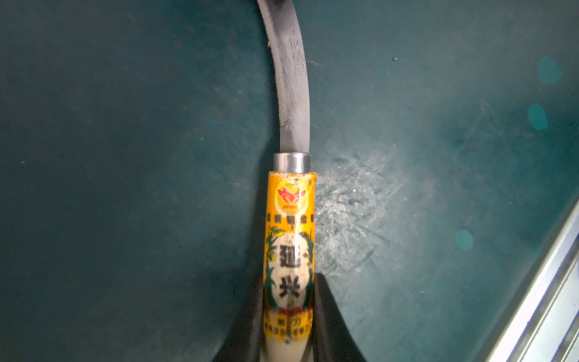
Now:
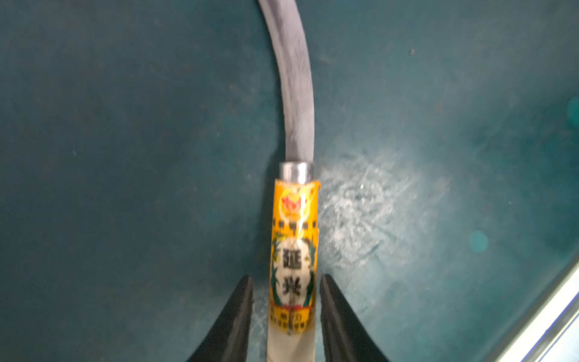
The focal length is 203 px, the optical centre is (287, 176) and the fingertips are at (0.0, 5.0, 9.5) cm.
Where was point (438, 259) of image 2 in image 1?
[429, 260]
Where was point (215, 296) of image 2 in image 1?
[200, 320]
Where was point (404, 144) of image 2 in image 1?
[392, 147]
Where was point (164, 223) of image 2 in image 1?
[138, 241]
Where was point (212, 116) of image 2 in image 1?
[194, 119]
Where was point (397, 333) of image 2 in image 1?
[396, 341]
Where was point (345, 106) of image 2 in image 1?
[335, 110]
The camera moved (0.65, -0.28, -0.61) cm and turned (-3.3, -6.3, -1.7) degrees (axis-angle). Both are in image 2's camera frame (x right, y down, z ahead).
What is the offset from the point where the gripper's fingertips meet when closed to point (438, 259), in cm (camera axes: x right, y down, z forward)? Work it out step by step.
Same point in image 1: (429, 260)
Lens distortion: small
With the camera's turn undone = (429, 260) rotated by (3.3, 6.3, 1.7) degrees = (458, 258)
Disparity in x = 458 - 438 = 20 px
Pixels from centre = 458 - 287 = 171 px
Depth = (focal length * move right - pixels from centre * move ahead) / disparity = (203 * 0.65 - 171 * (-0.61)) / 20 = (131.95 - (-104.31)) / 20 = 236.26 / 20 = 11.8 cm
Right of the camera: about 8.8 cm
Down from the camera: about 4.5 cm
Offset = (right, down, depth) - fingertips = (8.8, 4.5, 11.8) - (0.0, 5.0, 9.5) = (8.8, -0.5, 2.3) cm
Is that point where the fingertips would close? no
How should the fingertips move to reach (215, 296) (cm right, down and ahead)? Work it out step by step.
Same point in image 1: (200, 320)
Lens distortion: small
With the camera's turn undone = (200, 320) rotated by (3.3, 6.3, 1.7) degrees = (224, 296)
Disparity in x = 224 - 215 = 9 px, too small to triangulate
Depth: about 10.6 cm
Right of the camera: about -3.8 cm
Down from the camera: about 5.9 cm
Offset = (right, down, depth) - fingertips = (-3.8, 5.9, 10.6) - (0.0, 5.0, 9.5) = (-3.8, 0.9, 1.1) cm
Is that point where the fingertips would close? maybe
